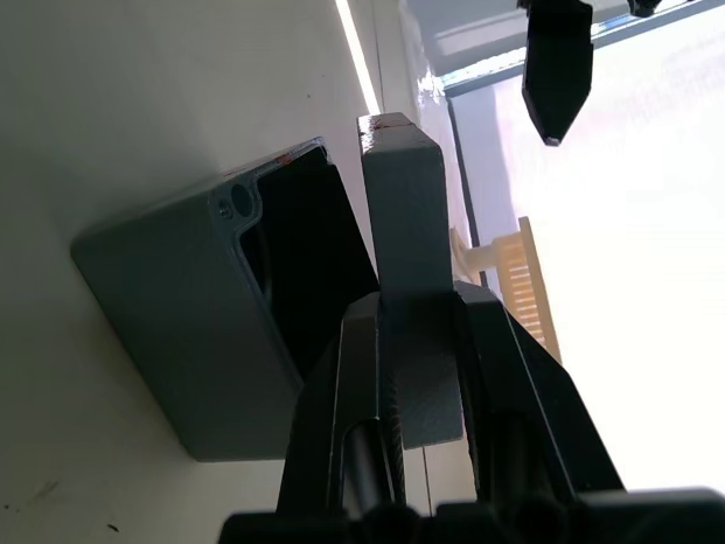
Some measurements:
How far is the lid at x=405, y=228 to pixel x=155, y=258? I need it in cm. 5.6
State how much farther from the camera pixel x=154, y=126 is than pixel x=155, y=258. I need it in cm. 4.0
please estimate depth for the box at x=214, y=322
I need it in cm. 10.5
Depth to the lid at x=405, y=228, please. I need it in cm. 8.8
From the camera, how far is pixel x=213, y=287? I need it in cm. 10.1
